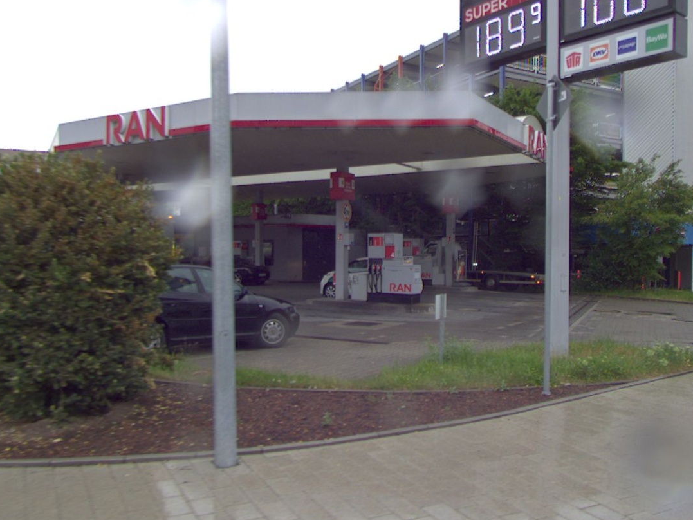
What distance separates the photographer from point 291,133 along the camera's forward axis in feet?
55.7

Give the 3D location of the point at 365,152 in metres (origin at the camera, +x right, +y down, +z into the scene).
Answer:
(0.61, -3.30, 20.34)

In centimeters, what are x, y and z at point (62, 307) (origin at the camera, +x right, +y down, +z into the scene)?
(-233, 38, 522)

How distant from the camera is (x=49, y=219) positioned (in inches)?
209

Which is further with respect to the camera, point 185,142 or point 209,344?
point 185,142

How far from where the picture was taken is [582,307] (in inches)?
774

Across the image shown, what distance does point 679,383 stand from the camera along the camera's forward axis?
756 cm

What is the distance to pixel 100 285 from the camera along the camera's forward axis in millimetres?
5401

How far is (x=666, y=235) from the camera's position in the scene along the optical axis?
2416 centimetres

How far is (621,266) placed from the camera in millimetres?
26489

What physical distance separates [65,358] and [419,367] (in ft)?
12.9

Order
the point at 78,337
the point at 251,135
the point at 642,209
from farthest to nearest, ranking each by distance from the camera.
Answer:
the point at 642,209, the point at 251,135, the point at 78,337

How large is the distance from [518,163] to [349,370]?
1672 centimetres

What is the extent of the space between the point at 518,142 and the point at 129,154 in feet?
40.0

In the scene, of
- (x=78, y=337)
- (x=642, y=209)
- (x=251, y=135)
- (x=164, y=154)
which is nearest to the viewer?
(x=78, y=337)

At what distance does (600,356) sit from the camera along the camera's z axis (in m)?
7.98

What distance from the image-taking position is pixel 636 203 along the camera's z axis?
79.5 ft

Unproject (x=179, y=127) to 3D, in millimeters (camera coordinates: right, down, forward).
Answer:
(-4429, -3403, 17004)

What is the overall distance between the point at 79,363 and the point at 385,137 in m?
13.5

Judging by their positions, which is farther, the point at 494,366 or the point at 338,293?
the point at 338,293

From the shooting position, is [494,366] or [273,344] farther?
[273,344]

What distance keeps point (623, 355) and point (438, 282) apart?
62.7ft

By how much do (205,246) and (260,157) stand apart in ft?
67.7
